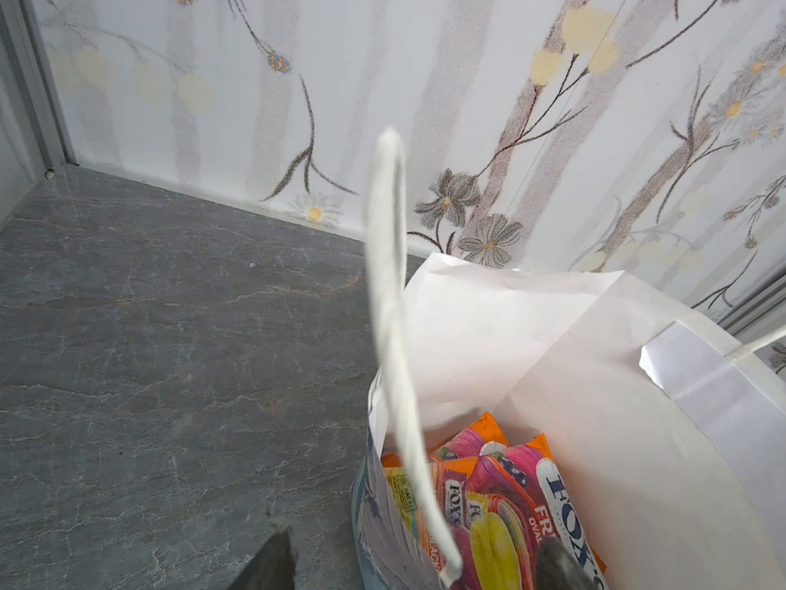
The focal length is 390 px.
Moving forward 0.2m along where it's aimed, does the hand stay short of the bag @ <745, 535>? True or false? False.
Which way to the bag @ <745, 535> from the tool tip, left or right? Right.
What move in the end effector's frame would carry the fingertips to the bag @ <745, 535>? Right: 0.178m / down: 0.097m / forward: 0.076m.
